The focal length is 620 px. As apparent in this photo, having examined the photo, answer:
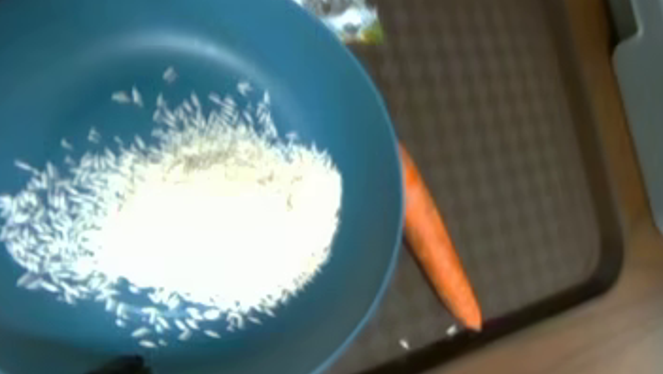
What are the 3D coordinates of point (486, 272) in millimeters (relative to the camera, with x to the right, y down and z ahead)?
(102, 56, 390)

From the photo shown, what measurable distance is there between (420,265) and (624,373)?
7.87 inches

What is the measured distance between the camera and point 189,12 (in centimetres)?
31.2

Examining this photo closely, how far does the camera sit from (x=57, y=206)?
29.2 centimetres

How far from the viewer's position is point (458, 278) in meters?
0.359

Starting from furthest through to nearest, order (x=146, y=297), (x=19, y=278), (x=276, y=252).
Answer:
(x=276, y=252) → (x=146, y=297) → (x=19, y=278)

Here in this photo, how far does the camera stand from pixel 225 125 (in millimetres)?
330

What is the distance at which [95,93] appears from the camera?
306 mm

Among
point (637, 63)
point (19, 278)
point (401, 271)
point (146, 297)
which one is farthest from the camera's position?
point (637, 63)

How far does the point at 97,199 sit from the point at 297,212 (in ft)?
0.309

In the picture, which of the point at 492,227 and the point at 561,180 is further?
the point at 561,180

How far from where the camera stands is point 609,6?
500 mm

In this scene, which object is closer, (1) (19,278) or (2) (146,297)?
(1) (19,278)

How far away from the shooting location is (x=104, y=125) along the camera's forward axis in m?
0.306

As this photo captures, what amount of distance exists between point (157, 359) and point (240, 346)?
0.037m

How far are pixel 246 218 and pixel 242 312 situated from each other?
0.154 feet

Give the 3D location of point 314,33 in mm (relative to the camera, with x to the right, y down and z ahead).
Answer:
(-7, -78, 316)

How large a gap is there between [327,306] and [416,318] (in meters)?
0.071

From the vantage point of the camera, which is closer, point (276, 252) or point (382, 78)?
point (276, 252)

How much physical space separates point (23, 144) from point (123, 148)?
39 mm

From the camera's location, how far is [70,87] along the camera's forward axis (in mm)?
300

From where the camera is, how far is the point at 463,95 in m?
0.407

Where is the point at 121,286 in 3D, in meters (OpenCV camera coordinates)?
(-0.092, 0.044, 0.298)
